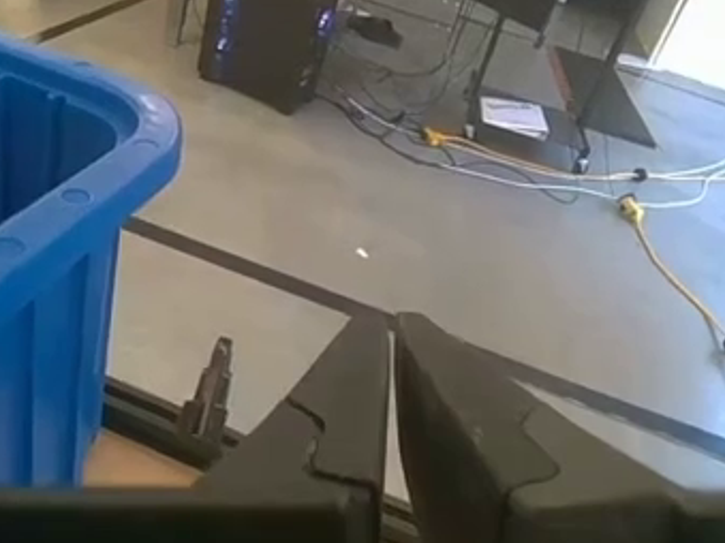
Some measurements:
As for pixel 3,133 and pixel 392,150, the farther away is pixel 392,150.
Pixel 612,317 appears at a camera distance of 232 cm.
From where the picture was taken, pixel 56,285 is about 23 cm away.
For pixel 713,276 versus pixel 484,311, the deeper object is pixel 713,276.
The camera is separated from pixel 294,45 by 271 cm.
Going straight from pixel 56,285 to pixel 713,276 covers 294 cm.
